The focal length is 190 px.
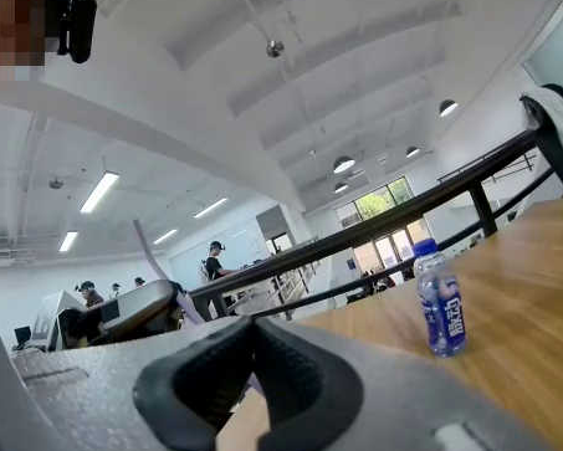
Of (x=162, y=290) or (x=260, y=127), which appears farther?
(x=260, y=127)

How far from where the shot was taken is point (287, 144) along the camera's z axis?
4776mm

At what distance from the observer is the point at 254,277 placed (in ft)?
3.095

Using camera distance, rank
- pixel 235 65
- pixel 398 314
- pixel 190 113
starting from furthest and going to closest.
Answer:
pixel 235 65 → pixel 190 113 → pixel 398 314

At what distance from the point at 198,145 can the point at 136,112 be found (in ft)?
2.308

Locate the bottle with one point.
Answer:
(443, 300)

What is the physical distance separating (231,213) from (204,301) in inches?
202.36

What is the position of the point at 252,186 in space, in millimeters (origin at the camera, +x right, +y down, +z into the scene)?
(-484, -669, 3180)

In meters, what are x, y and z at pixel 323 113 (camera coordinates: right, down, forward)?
(1.083, -2.677, 4.189)

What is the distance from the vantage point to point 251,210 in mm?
5923

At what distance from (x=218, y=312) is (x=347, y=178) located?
22.217ft

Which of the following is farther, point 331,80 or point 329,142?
point 329,142

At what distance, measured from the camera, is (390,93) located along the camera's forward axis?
162.27 inches

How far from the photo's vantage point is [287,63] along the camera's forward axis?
2.659 metres

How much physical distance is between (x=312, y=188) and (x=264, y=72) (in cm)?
465.0

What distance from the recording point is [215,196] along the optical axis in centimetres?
574.7

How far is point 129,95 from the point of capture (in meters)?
0.945

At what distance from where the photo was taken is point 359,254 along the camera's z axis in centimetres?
713.7
